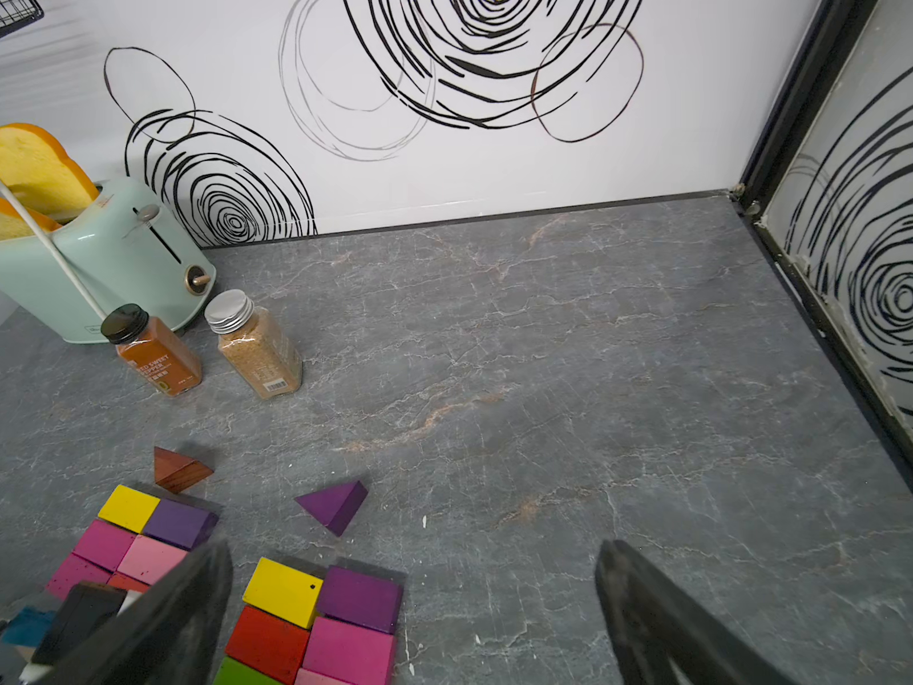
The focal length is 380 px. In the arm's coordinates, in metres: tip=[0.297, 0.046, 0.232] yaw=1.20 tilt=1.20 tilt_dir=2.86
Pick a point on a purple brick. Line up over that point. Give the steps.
Purple brick: pixel (358, 597)
Where the gripper would land: (490, 653)
Offset right in the image ~ -0.091 m
Offset up in the image ~ 0.030 m
Image right, in the arm's axes = (cos(yaw), sin(yaw)) = (cos(1.20), sin(1.20)) = (0.362, 0.932)
Image up, in the arm's axes = (-sin(yaw), cos(yaw)) = (-0.932, 0.362)
Move = offset right * image right + offset up * image up = -0.091 * (0.362, 0.932) + 0.030 * (-0.932, 0.362) = (-0.061, -0.074) m
Goal = tip + move = (0.297, 0.046) + (-0.061, -0.074) = (0.236, -0.028) m
Length of the move = sqrt((-0.061)**2 + (-0.074)**2) = 0.096 m
Lined up already (within 0.02 m)? 0.096 >= 0.02, so no
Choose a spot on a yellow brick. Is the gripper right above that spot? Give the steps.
Yellow brick: pixel (282, 591)
Where the gripper would land: (490, 653)
Offset right in the image ~ -0.152 m
Offset up in the image ~ 0.036 m
Image right, in the arm's axes = (cos(yaw), sin(yaw)) = (cos(1.20), sin(1.20)) = (0.362, 0.932)
Image up, in the arm's axes = (-sin(yaw), cos(yaw)) = (-0.932, 0.362)
Move = offset right * image right + offset up * image up = -0.152 * (0.362, 0.932) + 0.036 * (-0.932, 0.362) = (-0.089, -0.129) m
Goal = tip + move = (0.297, 0.046) + (-0.089, -0.129) = (0.208, -0.083) m
Length of the move = sqrt((-0.089)**2 + (-0.129)**2) = 0.157 m
Lined up (within 0.02 m)? 0.157 >= 0.02, so no
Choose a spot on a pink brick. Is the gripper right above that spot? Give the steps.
Pink brick: pixel (153, 557)
Where the gripper would land: (490, 653)
Offset right in the image ~ -0.281 m
Offset up in the image ~ 0.063 m
Image right, in the arm's axes = (cos(yaw), sin(yaw)) = (cos(1.20), sin(1.20)) = (0.362, 0.932)
Image up, in the arm's axes = (-sin(yaw), cos(yaw)) = (-0.932, 0.362)
Move = offset right * image right + offset up * image up = -0.281 * (0.362, 0.932) + 0.063 * (-0.932, 0.362) = (-0.160, -0.239) m
Goal = tip + move = (0.297, 0.046) + (-0.160, -0.239) = (0.137, -0.193) m
Length of the move = sqrt((-0.160)**2 + (-0.239)**2) = 0.288 m
Lined up (within 0.02 m)? 0.288 >= 0.02, so no
